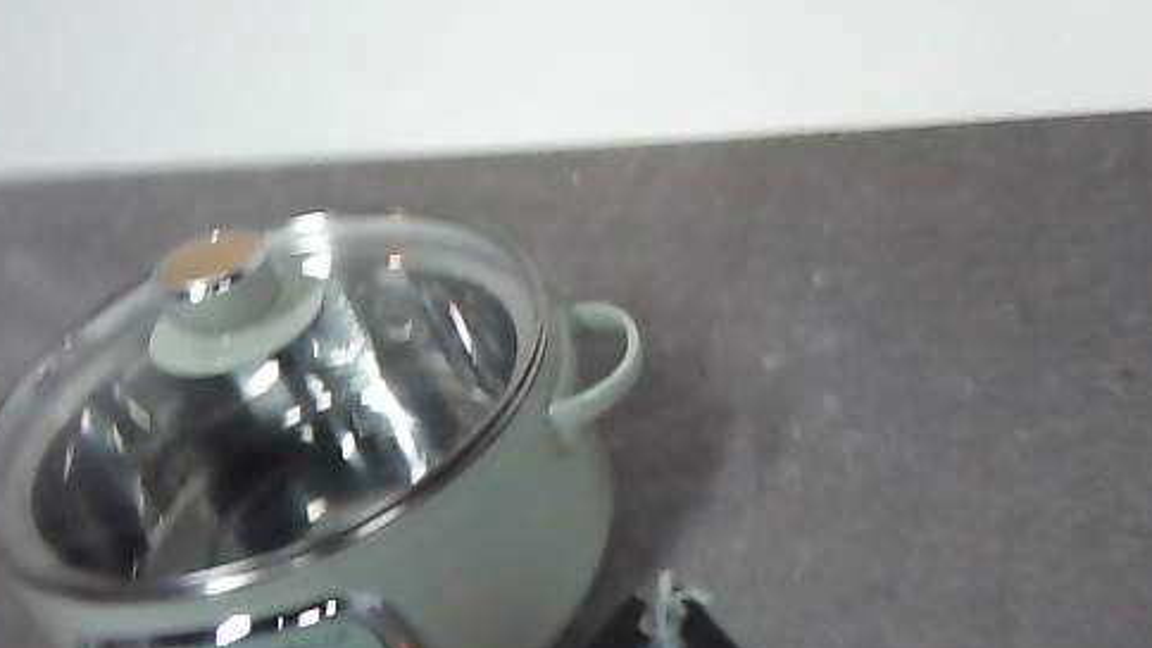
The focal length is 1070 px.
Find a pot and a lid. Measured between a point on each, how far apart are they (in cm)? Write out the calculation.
Pot: at (296, 496), depth ≈ 54.4 cm
Lid: at (179, 401), depth ≈ 50.0 cm
Gap in the image plane ≈ 6.1 cm
Depth gap = 54.4 − 50.0 = 4.4 cm
Total distance = √(gap in the image plane² + depth gap²) = √(6.1² + 4.4²) = 7.5 cm
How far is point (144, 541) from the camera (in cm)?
49.3
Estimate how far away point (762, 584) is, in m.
0.487
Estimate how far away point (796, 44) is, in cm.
75.9
